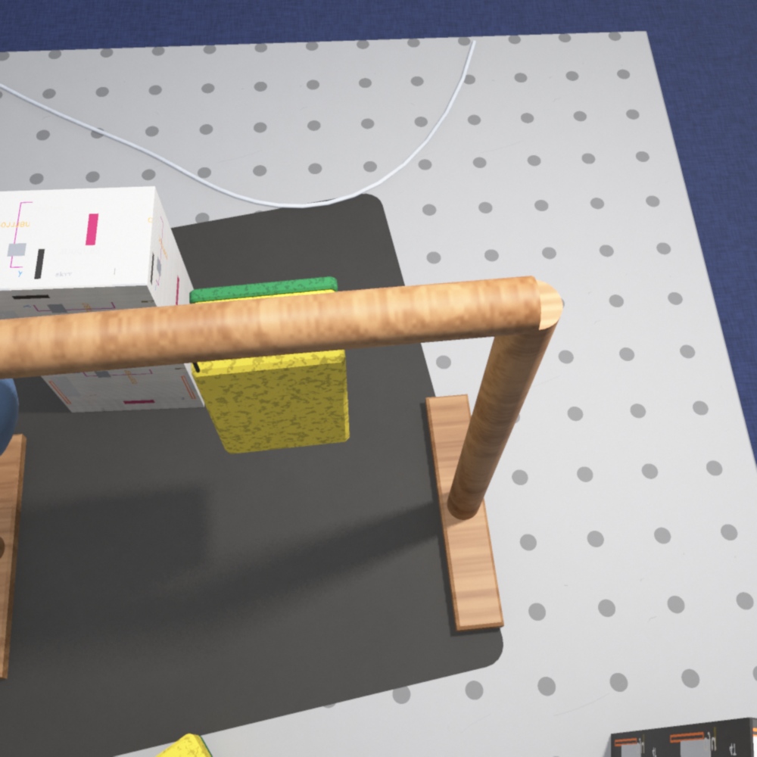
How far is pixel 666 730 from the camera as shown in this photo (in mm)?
412

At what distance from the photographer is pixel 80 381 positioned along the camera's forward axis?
1.800 feet

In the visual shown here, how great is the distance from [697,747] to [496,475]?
0.237 metres

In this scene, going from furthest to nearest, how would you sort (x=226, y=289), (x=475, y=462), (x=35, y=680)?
(x=35, y=680) → (x=475, y=462) → (x=226, y=289)

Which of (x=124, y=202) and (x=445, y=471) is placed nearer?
(x=124, y=202)

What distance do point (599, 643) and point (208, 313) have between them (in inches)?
14.28

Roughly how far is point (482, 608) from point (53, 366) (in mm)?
329

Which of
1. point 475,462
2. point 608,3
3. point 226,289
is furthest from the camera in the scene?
point 608,3

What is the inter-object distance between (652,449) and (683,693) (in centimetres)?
16.1

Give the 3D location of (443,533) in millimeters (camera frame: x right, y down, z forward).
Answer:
(43, 103, 556)

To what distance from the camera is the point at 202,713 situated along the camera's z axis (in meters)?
0.512

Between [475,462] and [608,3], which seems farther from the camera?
[608,3]

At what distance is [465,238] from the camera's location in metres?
0.660

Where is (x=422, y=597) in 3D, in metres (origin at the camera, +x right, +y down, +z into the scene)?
(0.028, 0.143, 0.543)

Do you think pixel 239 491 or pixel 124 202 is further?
pixel 239 491

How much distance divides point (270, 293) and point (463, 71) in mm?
459

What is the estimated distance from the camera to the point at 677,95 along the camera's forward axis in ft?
5.473

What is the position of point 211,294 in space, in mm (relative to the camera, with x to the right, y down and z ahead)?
(-70, -35, 350)

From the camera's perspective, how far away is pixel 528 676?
1.716ft

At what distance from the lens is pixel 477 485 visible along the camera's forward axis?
484 mm

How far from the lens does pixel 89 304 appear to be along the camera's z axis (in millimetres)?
460

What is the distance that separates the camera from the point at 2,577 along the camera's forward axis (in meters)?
0.534

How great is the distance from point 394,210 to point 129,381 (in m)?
0.254
